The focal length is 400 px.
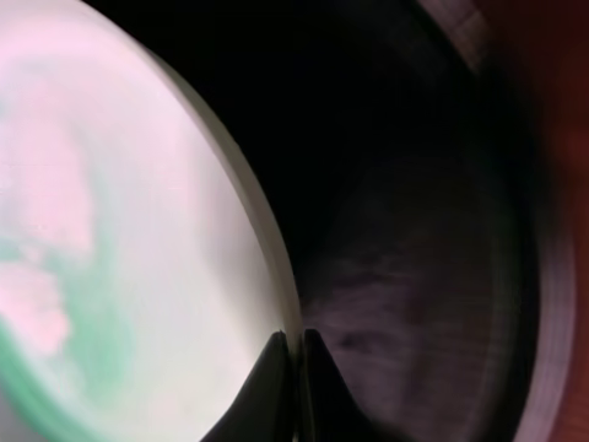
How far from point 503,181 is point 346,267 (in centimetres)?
7.1

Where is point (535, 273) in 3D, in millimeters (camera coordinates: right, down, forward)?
(99, 21, 163)

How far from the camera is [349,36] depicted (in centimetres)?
15.0

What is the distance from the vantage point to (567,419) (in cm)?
17.6

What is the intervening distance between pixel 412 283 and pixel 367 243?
0.026 meters

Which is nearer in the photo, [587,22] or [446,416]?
[587,22]

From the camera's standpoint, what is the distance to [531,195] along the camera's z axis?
15.8cm

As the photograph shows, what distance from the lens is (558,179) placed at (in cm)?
15.7

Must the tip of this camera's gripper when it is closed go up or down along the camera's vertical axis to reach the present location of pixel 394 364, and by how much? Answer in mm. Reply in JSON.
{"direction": "down", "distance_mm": 28}

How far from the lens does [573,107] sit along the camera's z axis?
153 mm

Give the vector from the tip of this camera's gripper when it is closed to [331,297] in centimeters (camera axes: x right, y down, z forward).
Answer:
(1.7, -0.2, 7.5)

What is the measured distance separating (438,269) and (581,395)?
3.46 inches

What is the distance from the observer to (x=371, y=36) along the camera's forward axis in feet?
0.489

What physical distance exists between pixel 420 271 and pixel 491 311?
35 millimetres

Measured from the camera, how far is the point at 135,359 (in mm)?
121

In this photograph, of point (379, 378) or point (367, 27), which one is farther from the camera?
point (379, 378)

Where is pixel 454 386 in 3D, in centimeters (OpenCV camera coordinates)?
(7.0, 7.2, 17.5)

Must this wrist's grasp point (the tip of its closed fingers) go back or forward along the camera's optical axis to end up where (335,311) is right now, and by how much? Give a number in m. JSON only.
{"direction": "forward", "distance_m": 0.076}

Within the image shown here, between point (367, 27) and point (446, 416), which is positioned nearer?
point (367, 27)

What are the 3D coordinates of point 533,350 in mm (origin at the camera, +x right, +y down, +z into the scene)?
(101, 55, 169)

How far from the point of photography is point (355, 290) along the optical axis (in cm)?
16.8

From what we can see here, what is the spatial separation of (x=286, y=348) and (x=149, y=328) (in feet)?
0.166

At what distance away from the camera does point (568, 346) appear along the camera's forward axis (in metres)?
0.168

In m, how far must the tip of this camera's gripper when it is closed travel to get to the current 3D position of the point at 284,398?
0.024

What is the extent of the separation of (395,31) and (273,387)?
0.133 metres
